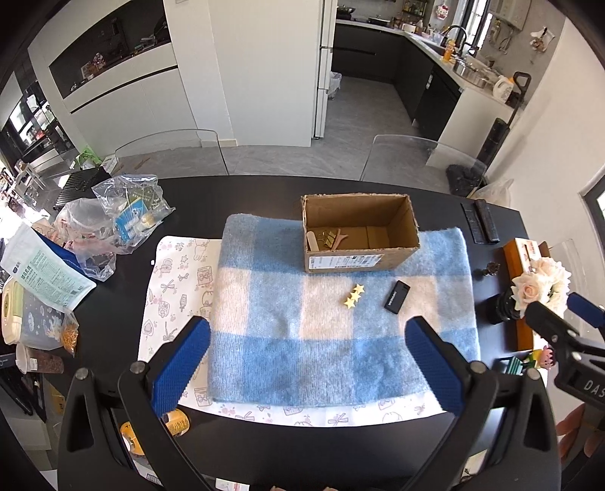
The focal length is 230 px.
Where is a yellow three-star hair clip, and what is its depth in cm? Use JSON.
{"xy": [352, 295], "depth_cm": 44.7}
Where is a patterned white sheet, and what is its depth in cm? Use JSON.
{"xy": [177, 286], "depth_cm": 47.2}
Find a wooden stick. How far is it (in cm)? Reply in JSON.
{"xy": [312, 241], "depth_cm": 48.7}
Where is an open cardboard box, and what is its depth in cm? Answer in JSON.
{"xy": [359, 260], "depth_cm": 40.1}
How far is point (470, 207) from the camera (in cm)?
60.3
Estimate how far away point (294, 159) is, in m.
1.625
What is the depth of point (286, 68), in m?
1.086
